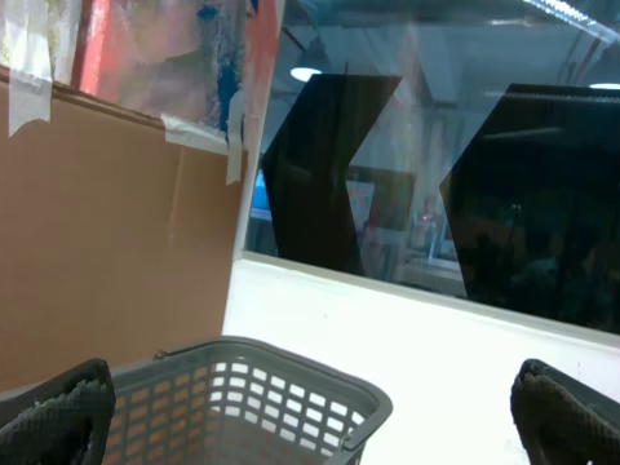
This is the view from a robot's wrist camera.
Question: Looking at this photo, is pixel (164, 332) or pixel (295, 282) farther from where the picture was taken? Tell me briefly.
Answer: I'd go with pixel (295, 282).

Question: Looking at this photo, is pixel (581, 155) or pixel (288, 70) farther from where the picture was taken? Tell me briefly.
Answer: I'd go with pixel (288, 70).

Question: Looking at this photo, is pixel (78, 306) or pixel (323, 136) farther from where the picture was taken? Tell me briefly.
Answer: I'd go with pixel (323, 136).

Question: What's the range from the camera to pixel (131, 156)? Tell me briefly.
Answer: 633mm or so.

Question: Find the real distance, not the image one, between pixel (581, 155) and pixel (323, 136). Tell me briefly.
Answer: approx 492mm

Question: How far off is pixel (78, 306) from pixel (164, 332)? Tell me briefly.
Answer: The distance is about 204mm.

